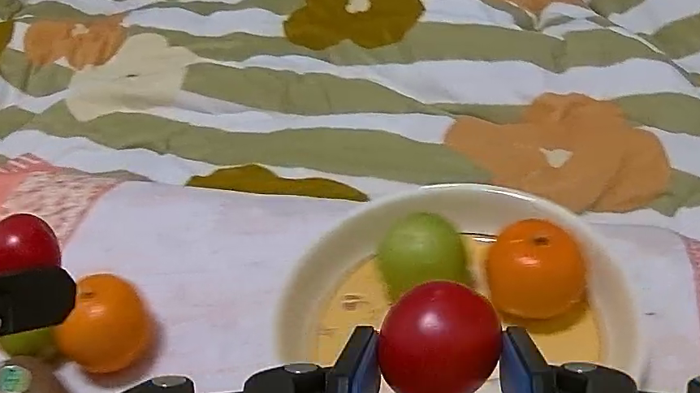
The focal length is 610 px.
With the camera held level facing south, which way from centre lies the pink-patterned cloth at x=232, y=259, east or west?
East.

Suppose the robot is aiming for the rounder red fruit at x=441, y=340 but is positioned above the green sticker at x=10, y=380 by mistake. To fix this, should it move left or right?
Right.

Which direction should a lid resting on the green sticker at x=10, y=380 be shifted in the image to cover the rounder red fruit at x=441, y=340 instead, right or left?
Right.

